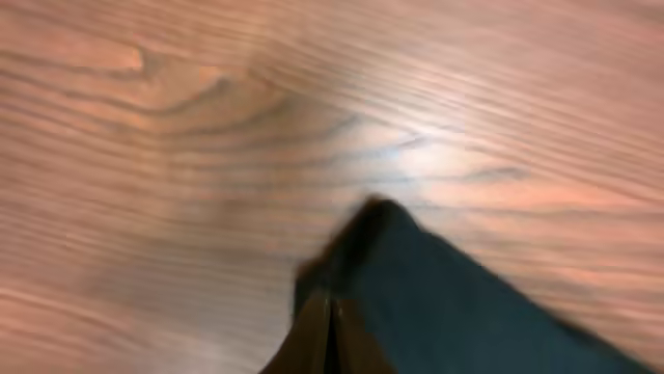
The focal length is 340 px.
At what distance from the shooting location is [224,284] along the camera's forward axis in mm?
162

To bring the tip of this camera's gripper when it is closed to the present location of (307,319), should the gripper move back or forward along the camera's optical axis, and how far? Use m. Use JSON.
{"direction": "back", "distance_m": 0.022}

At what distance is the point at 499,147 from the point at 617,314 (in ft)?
0.35

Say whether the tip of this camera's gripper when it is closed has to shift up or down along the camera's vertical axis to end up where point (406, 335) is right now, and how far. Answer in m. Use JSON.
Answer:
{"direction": "down", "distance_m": 0.040}

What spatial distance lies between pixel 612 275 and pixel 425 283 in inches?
3.77

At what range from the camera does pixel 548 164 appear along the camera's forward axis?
0.16m

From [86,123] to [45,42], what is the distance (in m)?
0.04

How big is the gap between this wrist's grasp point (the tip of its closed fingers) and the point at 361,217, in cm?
7.0

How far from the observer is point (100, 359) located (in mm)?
163

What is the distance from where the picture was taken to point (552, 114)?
160 millimetres

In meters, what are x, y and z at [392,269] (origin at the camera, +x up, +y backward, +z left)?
(-0.040, -0.164, -0.029)

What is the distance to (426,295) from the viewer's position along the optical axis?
0.546 ft

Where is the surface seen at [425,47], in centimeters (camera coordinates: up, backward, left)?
(6.5, -15.5, -4.3)

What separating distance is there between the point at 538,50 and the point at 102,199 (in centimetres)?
21.6

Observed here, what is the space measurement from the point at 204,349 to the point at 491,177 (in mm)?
163

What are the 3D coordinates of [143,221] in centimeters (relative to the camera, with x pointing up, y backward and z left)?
(-1.6, -15.8, 8.9)

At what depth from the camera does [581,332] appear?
0.17 meters

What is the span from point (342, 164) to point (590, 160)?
4.76 inches

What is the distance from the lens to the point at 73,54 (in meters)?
0.15

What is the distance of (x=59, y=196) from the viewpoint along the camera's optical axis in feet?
0.51

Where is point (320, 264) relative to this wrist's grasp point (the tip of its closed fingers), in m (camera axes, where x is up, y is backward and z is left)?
(-0.003, -0.067, 0.005)

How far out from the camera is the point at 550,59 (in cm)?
15.7
